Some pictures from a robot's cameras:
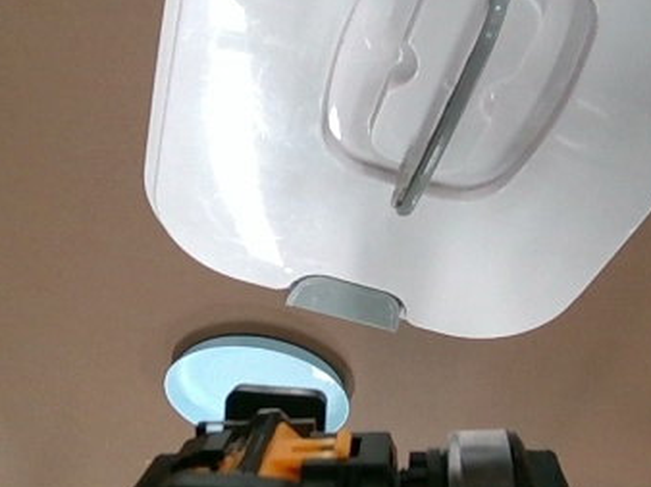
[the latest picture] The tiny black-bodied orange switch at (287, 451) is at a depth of fourteen centimetres.
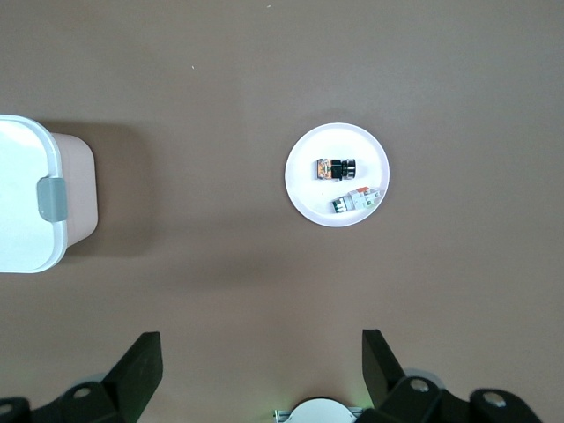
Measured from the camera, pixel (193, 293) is sixty-eight centimetres away.
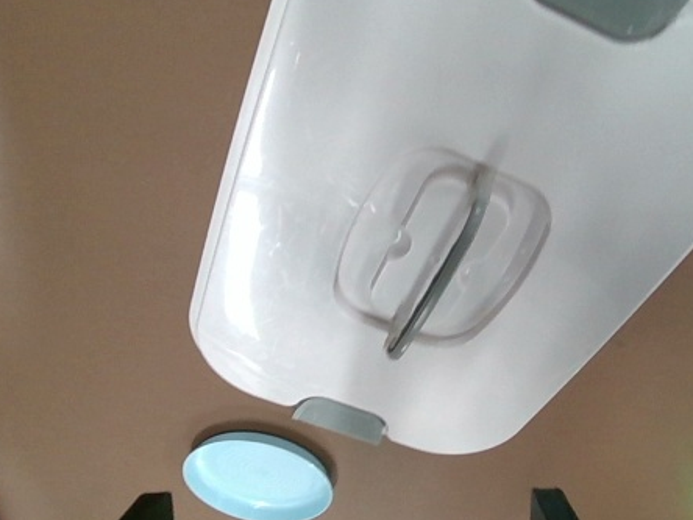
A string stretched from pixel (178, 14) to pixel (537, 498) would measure forty centimetres.
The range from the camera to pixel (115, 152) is fifty centimetres.
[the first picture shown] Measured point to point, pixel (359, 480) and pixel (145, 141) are forty-six centimetres apart.
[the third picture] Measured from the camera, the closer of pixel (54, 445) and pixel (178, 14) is pixel (178, 14).
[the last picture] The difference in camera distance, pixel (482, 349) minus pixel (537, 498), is twenty-three centimetres.
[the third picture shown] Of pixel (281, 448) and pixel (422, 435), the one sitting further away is pixel (281, 448).
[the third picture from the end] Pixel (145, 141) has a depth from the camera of fifty-six centimetres.
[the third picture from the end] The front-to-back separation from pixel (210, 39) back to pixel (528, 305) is nine centimetres.
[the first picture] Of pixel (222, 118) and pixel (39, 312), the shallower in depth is pixel (222, 118).
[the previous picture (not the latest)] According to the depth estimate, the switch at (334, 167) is sixty centimetres from the camera.
